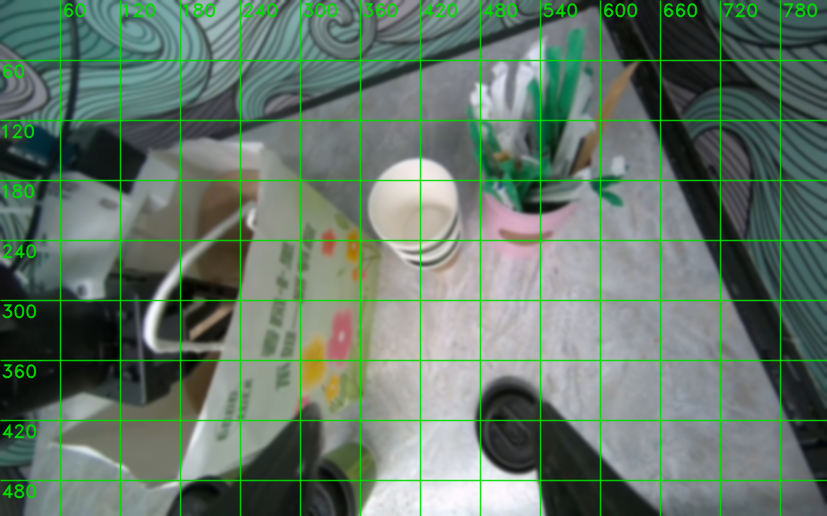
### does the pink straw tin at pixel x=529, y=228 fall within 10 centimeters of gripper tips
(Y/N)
N

